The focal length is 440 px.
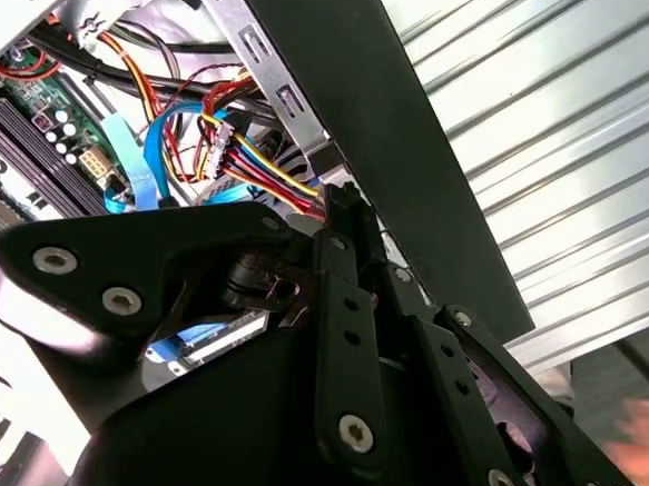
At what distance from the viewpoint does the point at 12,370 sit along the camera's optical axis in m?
0.070

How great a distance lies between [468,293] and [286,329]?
5.20 inches

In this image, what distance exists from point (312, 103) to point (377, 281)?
0.069m

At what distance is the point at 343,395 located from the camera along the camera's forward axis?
0.227 feet

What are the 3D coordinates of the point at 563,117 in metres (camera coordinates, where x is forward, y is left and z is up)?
(0.341, -0.184, 0.097)

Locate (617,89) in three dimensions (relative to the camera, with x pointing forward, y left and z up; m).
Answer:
(0.332, -0.219, 0.115)

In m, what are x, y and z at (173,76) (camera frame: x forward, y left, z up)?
(0.277, 0.096, 0.106)

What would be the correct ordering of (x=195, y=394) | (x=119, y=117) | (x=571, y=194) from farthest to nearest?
(x=571, y=194)
(x=119, y=117)
(x=195, y=394)

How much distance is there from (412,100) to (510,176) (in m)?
0.241

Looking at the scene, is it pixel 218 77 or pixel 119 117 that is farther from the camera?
pixel 218 77

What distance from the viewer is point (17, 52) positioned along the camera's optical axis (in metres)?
0.273

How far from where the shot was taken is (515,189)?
370mm

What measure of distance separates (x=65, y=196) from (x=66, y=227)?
0.952 feet

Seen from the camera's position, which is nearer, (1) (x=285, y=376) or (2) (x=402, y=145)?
(1) (x=285, y=376)

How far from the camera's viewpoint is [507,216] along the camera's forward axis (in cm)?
38.2

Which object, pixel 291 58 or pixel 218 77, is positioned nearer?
pixel 291 58

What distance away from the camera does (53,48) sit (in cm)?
22.8

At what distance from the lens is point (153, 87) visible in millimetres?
254

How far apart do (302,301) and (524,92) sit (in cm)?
30.4

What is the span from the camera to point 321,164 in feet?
0.556

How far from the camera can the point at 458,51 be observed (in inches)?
12.29

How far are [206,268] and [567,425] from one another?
3.37 inches

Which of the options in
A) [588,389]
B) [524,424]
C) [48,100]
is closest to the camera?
[524,424]
